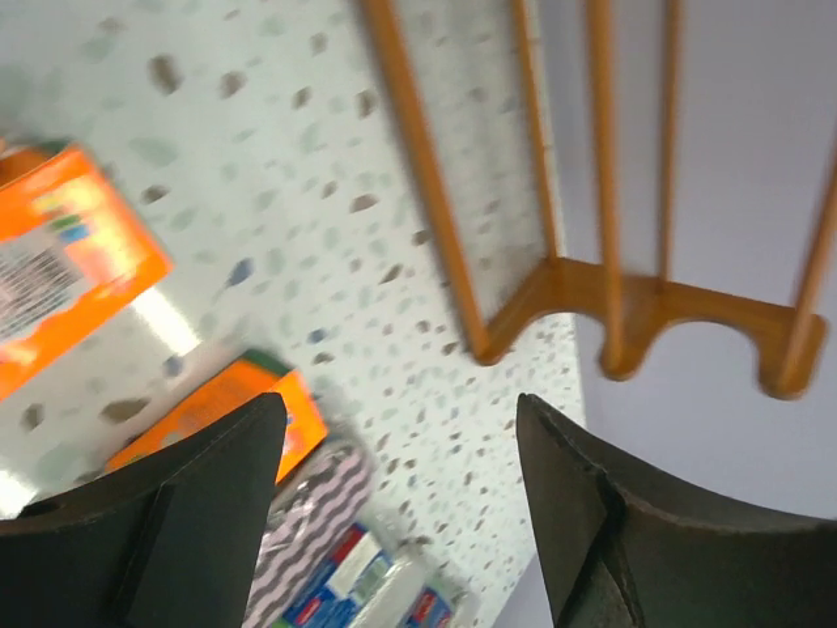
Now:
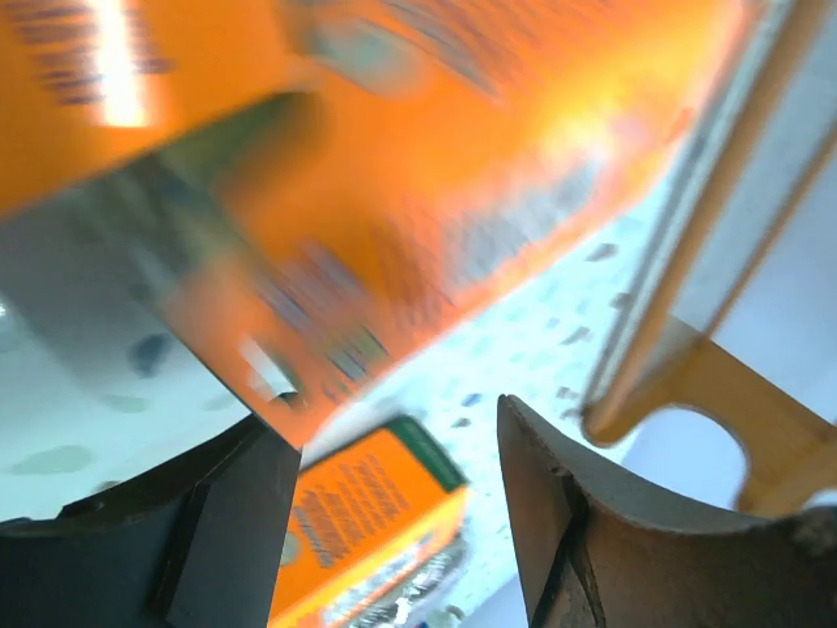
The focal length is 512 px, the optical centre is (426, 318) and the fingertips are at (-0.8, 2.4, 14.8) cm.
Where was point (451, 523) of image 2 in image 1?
[305, 406]
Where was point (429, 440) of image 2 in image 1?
[270, 356]
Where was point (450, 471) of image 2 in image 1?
[285, 367]
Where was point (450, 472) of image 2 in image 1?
[285, 367]
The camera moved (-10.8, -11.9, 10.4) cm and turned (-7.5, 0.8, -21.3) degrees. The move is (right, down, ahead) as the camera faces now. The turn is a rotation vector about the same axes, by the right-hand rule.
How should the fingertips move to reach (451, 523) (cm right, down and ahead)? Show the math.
Match in image 1: (305, 406)
Lens distortion: small
Corrected for the turn = (305, 406) rotated by (7.5, -0.8, 21.3) degrees = (287, 289)
Parallax in y = 289 - 523 = -234 px
Pixels from centre = 289 - 318 = -29 px
Depth = (focal length * move down - pixels from centre * move ahead) / parallax = (512 * (-11.9) - (-29) * 10.4) / (-234) = (-6092.8 - (-301.6)) / (-234) = -5791.2 / (-234) = 24.7 cm
Right of the camera = (x - centre x) * depth / focal length = (451 - 426) * 24.7 / 512 = 1.2 cm
Down from the camera = (y - centre y) * depth / focal length = (523 - 318) * 24.7 / 512 = 9.9 cm
Offset = (right, down, depth) - fingertips = (1.2, 9.9, 24.7) - (-0.8, 2.4, 14.8) = (2.0, 7.5, 9.9) cm
Would closing now pinch that exact spot? no
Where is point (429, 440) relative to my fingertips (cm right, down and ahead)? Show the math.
Match in image 1: (270, 356)
Lens distortion: small
Corrected for the turn = (270, 356) rotated by (7.5, -0.8, 21.3) degrees = (271, 229)
Parallax in y = 229 - 440 = -211 px
Pixels from centre = 229 - 318 = -89 px
Depth = (focal length * move down - pixels from centre * move ahead) / parallax = (512 * (-11.9) - (-89) * 10.4) / (-211) = (-6092.8 - (-925.6)) / (-211) = -5167.2 / (-211) = 24.5 cm
Right of the camera = (x - centre x) * depth / focal length = (429 - 426) * 24.5 / 512 = 0.1 cm
Down from the camera = (y - centre y) * depth / focal length = (440 - 318) * 24.5 / 512 = 5.8 cm
Offset = (right, down, depth) - fingertips = (0.1, 5.8, 24.5) - (-0.8, 2.4, 14.8) = (0.9, 3.4, 9.7) cm
Would closing now pinch that exact spot? no
